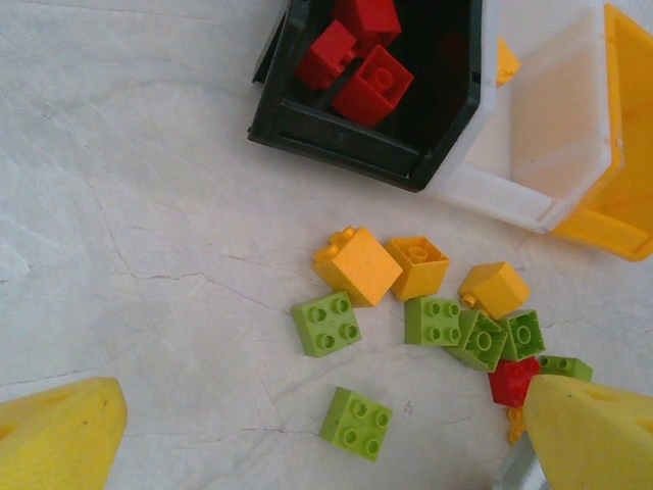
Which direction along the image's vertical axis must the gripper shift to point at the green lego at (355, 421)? down
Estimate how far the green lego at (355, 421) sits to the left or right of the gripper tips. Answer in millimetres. 20 millimetres right
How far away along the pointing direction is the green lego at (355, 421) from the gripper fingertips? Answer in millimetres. 96 millimetres
